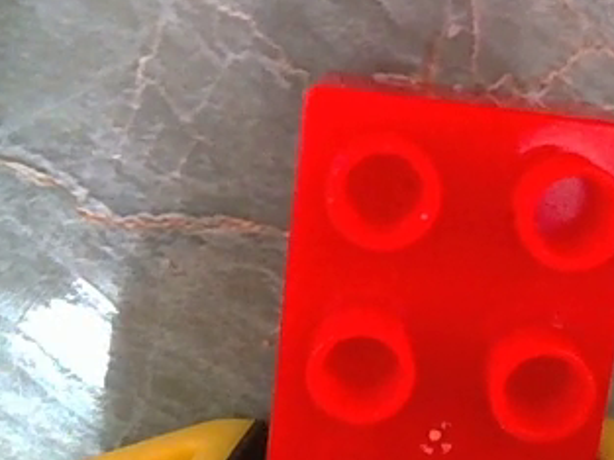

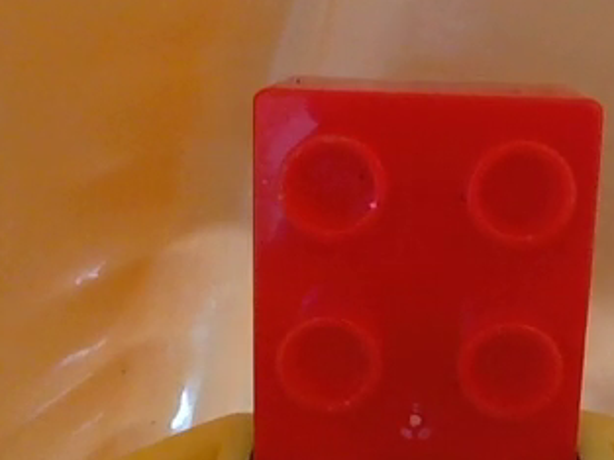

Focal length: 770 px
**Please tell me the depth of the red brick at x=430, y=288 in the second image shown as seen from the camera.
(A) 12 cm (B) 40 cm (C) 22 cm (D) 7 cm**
(D)

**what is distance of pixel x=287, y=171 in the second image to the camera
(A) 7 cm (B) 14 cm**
(A)

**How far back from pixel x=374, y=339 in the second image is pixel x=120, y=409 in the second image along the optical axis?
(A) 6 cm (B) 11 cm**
(A)

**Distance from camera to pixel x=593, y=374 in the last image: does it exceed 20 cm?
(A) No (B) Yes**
(A)

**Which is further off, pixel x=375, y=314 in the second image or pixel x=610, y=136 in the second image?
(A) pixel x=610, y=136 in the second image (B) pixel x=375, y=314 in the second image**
(A)

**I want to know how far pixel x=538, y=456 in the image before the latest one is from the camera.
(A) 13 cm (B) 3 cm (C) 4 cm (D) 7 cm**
(D)

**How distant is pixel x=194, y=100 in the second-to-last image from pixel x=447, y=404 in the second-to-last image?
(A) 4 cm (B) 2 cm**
(A)

